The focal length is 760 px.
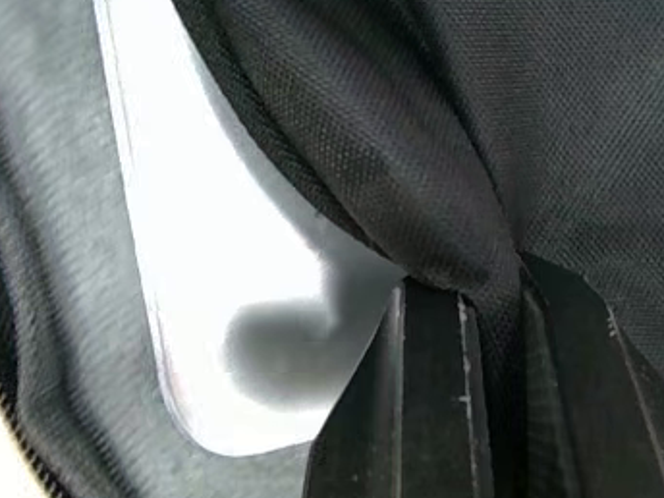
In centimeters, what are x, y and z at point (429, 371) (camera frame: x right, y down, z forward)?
(0.9, 1.1, 6.9)

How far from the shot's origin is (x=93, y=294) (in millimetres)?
104

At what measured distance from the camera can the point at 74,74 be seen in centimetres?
9.9

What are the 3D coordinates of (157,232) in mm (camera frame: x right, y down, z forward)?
(-23, -2, 103)

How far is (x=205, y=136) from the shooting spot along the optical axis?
0.099m

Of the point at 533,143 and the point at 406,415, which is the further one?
the point at 533,143

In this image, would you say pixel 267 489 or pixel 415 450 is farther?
pixel 267 489

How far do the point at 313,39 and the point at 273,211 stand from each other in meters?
0.025

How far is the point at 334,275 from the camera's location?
10.3 centimetres

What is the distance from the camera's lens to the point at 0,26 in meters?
0.098

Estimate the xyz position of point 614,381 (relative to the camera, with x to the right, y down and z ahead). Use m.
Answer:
(0.026, 0.012, 0.067)

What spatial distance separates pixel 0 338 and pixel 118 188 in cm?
2.4

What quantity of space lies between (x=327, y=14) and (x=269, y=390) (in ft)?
0.174

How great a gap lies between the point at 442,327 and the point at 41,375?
56 millimetres

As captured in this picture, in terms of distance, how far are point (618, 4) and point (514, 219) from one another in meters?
0.032

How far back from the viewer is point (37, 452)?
0.105 metres

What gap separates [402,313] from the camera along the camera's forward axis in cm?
7.6

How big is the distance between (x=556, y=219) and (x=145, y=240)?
0.055 metres

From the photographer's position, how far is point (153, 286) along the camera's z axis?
0.105 meters

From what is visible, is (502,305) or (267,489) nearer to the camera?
(502,305)

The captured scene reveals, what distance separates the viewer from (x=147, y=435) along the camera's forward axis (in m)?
0.108
